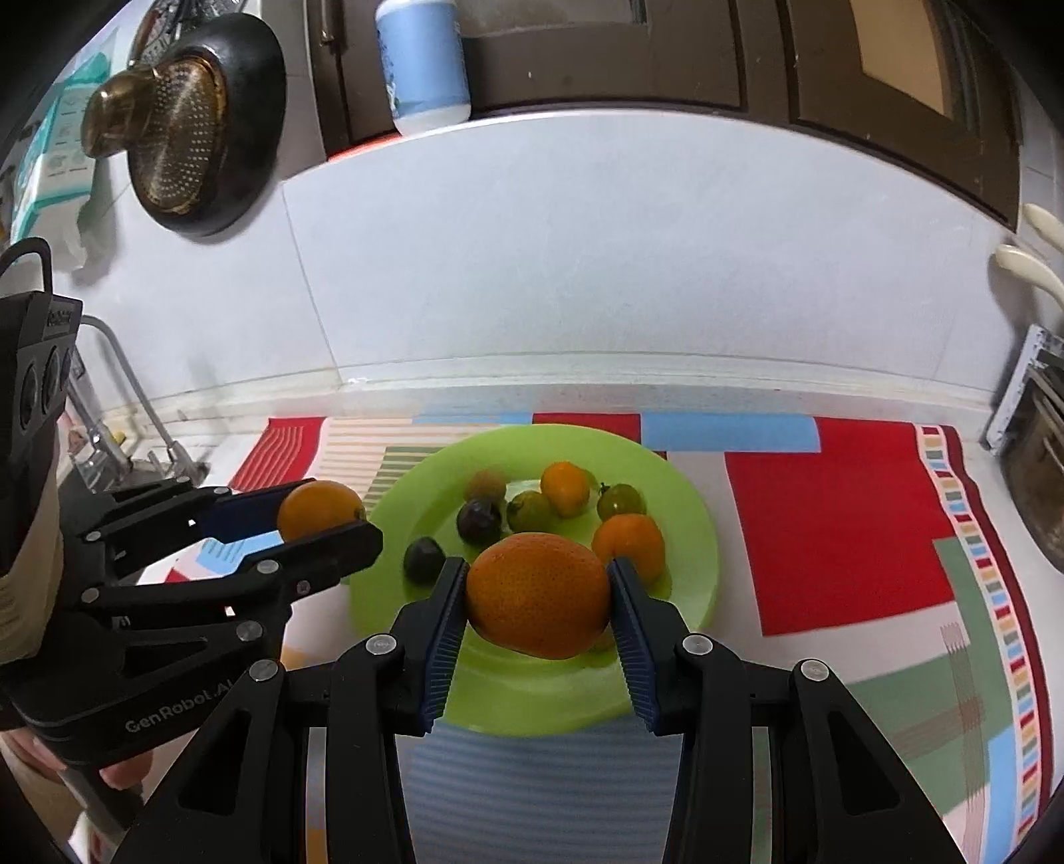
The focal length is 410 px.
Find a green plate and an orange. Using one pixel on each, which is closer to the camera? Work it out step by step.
Green plate: at (504, 691), depth ≈ 17.3 cm
Orange: at (537, 592), depth ≈ 9.8 cm
Comparison: 9.8 < 17.3
Closer to the camera: orange
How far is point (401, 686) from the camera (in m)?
0.069
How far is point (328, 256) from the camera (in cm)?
27.3
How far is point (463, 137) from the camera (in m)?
0.207
